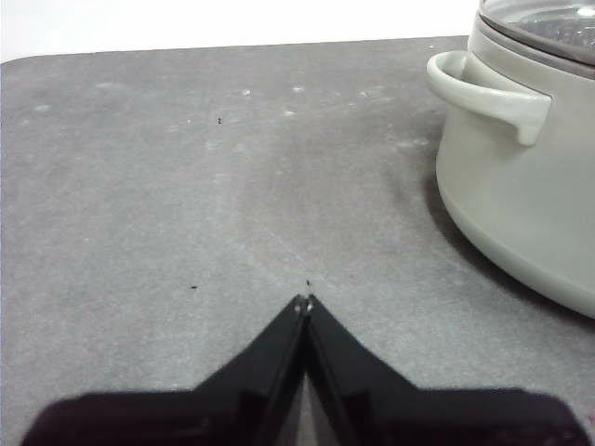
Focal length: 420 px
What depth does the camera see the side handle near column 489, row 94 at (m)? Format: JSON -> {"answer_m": 0.190}
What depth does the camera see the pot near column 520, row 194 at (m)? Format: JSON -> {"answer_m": 0.216}
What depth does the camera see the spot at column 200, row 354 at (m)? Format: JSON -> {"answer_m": 0.224}
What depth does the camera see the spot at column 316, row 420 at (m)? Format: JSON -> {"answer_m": 0.117}
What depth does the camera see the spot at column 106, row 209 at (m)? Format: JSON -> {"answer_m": 0.324}
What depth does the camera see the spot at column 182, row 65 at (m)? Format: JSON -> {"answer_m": 0.595}
